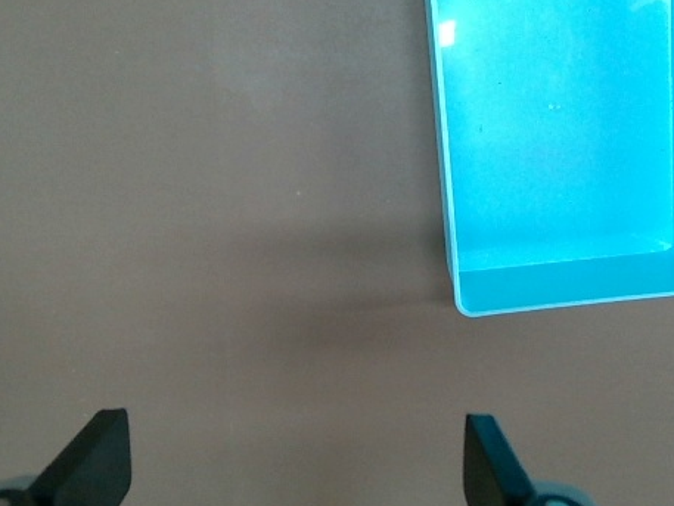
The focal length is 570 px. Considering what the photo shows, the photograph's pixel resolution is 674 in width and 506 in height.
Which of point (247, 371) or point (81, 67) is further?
point (247, 371)

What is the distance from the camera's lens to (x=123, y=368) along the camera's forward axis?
0.59m

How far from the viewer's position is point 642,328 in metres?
0.56

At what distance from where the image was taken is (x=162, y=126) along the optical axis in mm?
535

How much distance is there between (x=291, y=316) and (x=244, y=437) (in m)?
0.14

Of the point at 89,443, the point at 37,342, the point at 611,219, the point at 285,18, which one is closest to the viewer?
the point at 89,443

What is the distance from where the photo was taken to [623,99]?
0.52 m

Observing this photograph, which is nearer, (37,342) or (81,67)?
(81,67)

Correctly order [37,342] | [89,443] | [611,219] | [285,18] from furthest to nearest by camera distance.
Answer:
[37,342], [611,219], [285,18], [89,443]

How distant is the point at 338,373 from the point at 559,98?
0.34 m

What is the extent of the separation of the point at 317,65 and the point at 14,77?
28.8 cm

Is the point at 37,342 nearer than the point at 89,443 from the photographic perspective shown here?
No

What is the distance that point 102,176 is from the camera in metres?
0.55

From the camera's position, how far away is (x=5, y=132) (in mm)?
540

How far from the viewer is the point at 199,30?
0.52 metres

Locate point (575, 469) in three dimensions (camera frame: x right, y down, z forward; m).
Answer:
(0.248, 0.224, 0.600)

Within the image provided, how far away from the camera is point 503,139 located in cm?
53.0

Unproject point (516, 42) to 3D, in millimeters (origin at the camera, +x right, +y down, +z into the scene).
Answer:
(165, -193, 510)

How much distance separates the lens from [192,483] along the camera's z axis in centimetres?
61.7

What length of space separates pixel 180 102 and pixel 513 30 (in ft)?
1.04

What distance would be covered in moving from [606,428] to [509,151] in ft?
0.99

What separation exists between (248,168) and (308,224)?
7.9 cm

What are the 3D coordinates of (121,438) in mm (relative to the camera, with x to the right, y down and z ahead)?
(-56, 48, 150)
